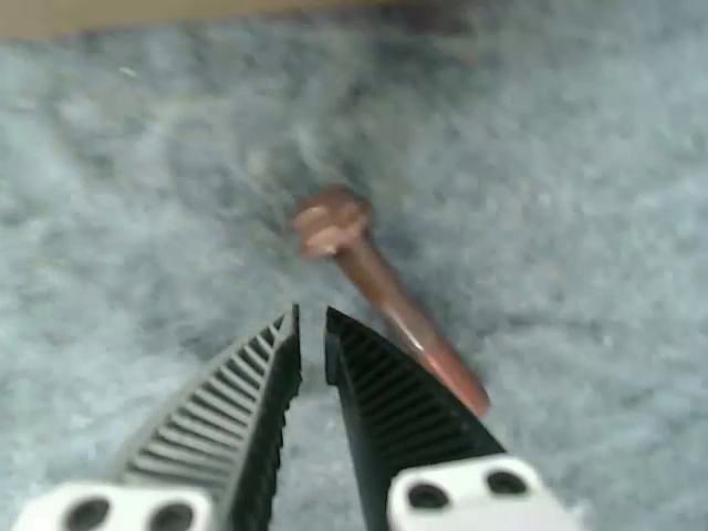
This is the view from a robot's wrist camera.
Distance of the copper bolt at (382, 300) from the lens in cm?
Roughly 13 centimeters

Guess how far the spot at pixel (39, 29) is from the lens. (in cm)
Roughly 11 centimeters

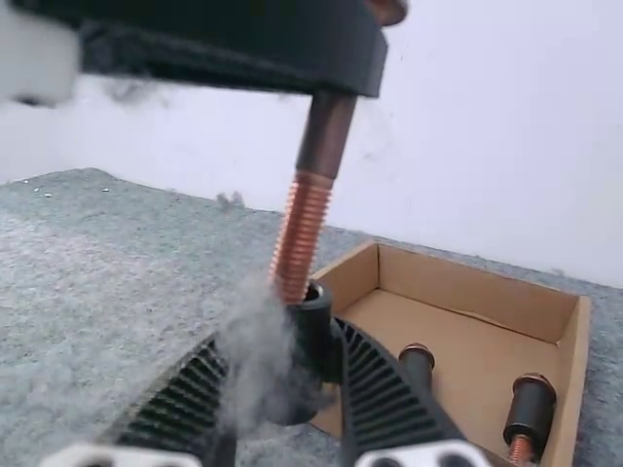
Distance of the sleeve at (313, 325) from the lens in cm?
Roughly 10 centimeters

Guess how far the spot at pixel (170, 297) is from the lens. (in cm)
Roughly 33 centimeters

